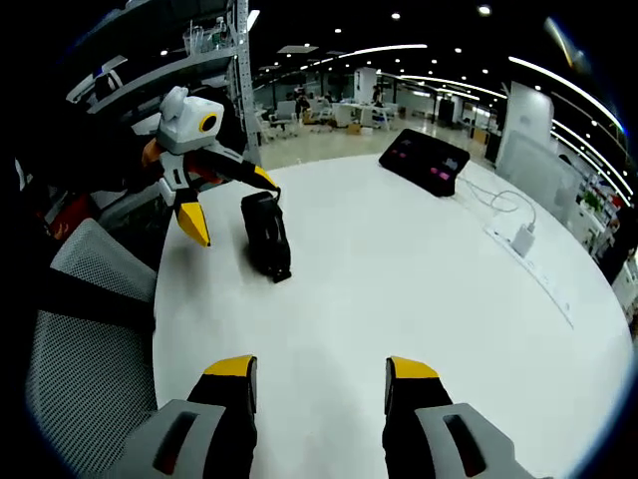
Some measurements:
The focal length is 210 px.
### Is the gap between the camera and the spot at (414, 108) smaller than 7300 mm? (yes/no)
yes

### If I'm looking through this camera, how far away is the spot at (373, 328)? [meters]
0.20 m

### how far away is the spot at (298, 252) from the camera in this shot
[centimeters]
29 cm

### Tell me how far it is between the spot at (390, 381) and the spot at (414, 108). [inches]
242 in

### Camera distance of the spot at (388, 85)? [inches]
156 in

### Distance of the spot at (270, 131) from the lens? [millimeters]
3799 mm

